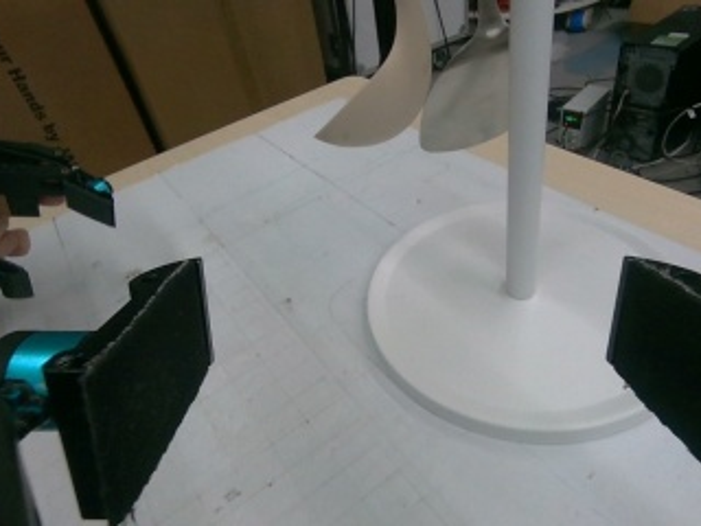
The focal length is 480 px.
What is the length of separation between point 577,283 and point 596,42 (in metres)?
2.584

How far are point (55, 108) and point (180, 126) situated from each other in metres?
0.409

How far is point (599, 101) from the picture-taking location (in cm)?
154.9

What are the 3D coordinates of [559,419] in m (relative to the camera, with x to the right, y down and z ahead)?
(0.110, 0.082, 0.246)

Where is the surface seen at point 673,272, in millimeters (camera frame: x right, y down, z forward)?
(55, 2, 79)

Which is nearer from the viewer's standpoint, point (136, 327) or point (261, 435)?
point (136, 327)

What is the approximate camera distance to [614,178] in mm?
441

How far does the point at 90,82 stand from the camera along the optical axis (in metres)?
1.677

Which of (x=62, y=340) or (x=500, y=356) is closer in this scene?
(x=62, y=340)

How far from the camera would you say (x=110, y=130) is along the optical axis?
1.783 meters

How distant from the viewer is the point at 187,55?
5.649 ft

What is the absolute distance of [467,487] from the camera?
0.240 m

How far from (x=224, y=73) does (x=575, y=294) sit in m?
1.808

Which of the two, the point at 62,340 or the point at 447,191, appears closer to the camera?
the point at 62,340

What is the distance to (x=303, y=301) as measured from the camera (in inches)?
14.28

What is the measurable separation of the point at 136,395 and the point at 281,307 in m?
0.293

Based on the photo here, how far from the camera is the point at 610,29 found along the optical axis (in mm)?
2466
